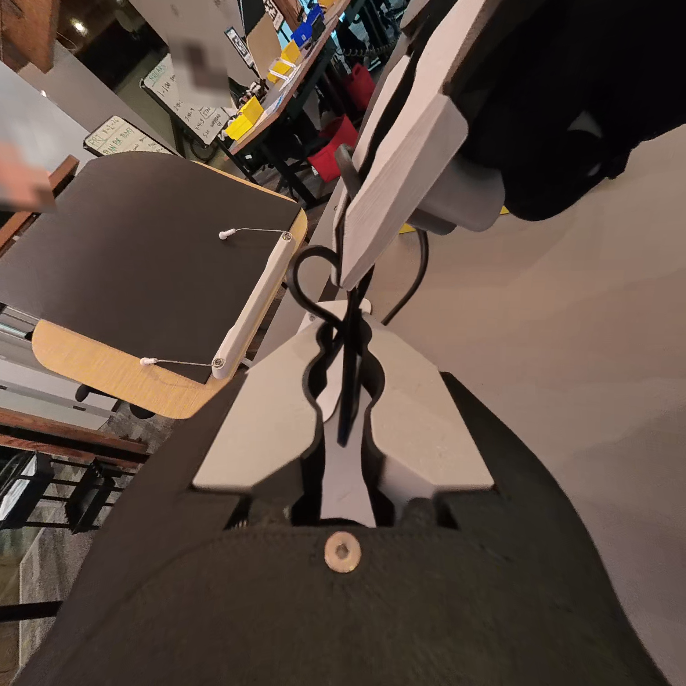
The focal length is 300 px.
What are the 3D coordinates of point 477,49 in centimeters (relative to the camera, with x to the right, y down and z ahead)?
(3.6, -7.9, 8.1)

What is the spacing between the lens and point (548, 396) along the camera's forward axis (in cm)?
28.2

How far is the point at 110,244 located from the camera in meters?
0.409

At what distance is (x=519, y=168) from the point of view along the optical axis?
0.390ft

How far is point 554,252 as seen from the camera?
34.8 cm

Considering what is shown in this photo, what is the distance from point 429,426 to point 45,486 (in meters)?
2.055

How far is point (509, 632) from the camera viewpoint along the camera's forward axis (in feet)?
0.132

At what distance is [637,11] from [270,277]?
34.2 centimetres

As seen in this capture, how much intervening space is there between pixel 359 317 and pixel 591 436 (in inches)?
10.01

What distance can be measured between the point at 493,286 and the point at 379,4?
181.86 inches

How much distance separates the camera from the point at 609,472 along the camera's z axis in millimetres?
232

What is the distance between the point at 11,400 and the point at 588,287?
4.249 m

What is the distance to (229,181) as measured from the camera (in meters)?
0.440

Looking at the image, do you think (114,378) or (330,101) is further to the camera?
(330,101)

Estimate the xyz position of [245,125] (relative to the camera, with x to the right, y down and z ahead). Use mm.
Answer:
(-726, -1627, 2237)

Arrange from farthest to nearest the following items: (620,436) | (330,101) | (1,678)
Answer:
(330,101) → (1,678) → (620,436)

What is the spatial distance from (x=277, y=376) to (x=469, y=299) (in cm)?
35.6

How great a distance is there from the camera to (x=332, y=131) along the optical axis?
8.738 feet

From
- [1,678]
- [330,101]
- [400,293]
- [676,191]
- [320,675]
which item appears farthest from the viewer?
[330,101]

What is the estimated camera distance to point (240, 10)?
1.841 metres

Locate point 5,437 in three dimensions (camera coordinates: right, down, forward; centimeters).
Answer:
(-206.1, 58.0, 181.3)

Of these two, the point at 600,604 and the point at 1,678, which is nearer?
the point at 600,604
